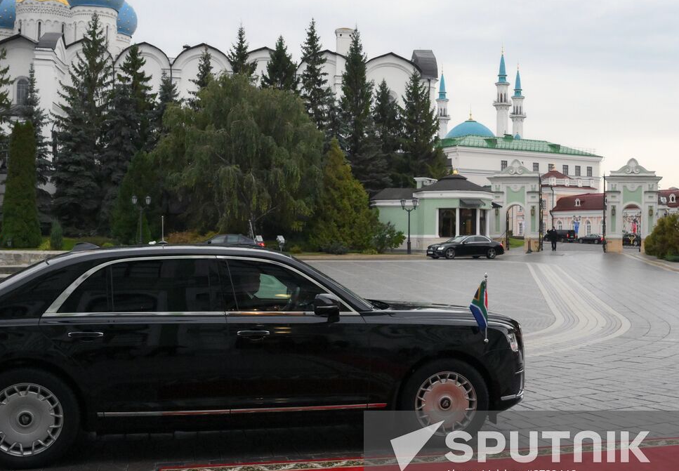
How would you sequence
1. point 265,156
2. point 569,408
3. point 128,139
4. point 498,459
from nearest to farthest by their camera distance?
point 498,459
point 569,408
point 265,156
point 128,139

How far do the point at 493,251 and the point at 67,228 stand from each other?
27.1 meters

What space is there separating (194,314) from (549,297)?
1478 centimetres

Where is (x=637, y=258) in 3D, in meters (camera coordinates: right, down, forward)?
(17.36, 1.34, 42.67)

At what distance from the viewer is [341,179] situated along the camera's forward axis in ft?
146

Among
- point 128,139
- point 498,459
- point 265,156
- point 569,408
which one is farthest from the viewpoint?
point 128,139

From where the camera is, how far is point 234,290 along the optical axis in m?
5.59

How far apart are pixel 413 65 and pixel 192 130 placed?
38.7 meters

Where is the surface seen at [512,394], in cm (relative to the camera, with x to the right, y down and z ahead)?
(140, 128, 594)

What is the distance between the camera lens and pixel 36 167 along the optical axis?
48.0 m

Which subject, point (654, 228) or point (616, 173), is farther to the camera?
point (616, 173)

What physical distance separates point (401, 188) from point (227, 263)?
50.9 m

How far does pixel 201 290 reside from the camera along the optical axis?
555 centimetres

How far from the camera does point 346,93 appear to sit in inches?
2410

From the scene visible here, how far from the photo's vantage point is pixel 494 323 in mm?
6013

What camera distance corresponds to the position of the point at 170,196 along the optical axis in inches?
1838

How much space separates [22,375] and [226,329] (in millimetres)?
1474

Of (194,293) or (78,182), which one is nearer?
(194,293)

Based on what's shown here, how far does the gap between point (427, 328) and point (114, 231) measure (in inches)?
1555

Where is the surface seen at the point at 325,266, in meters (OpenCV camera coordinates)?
(-0.60, 1.32, 31.19)

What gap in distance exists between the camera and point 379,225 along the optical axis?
45.1 meters

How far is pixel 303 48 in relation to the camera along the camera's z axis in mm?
61792

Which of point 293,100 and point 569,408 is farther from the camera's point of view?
point 293,100
